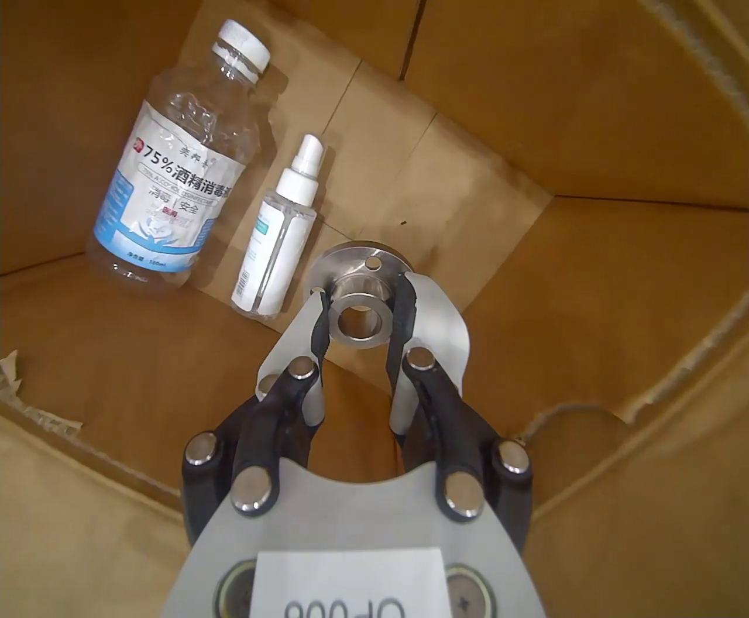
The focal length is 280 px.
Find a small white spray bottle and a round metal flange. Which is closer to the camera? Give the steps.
Small white spray bottle: pixel (281, 233), depth: about 19.7 cm
Round metal flange: pixel (351, 266), depth: about 13.0 cm
Comparison: 13.0 < 19.7
Closer: round metal flange
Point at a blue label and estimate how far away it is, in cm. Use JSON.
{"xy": [169, 192], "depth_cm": 16.2}
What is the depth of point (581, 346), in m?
0.127
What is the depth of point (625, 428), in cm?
9.7
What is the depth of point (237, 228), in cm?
23.3
